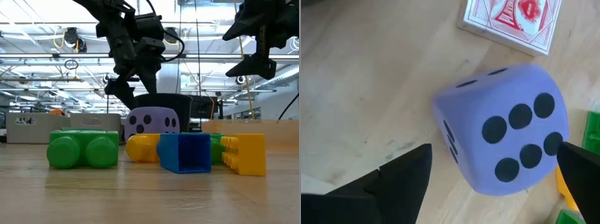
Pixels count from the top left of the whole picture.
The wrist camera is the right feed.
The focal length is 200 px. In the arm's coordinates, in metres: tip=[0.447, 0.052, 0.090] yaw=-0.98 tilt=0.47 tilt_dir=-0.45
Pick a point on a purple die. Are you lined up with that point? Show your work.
Purple die: pixel (501, 146)
Where the gripper would land: (484, 143)
Error right in the picture ≈ 0.011 m
Error up in the picture ≈ -0.003 m
Picture right, in the arm's axes = (cos(yaw), sin(yaw)) = (cos(-0.98), sin(-0.98)) = (0.557, -0.830)
Picture up, in the arm's axes = (-sin(yaw), cos(yaw)) = (0.830, 0.557)
Move = error right × picture right + error up × picture up = 0.011 × (0.557, -0.830) + (-0.003) × (0.830, 0.557) = (0.004, -0.011) m
New position = tip + move = (0.447, 0.052) + (0.004, -0.011) = (0.451, 0.041) m
Distance to move = √(0.004² + (-0.011)²) = 0.012 m
Lined up (within 0.02 m)? 0.012 < 0.02, so yes
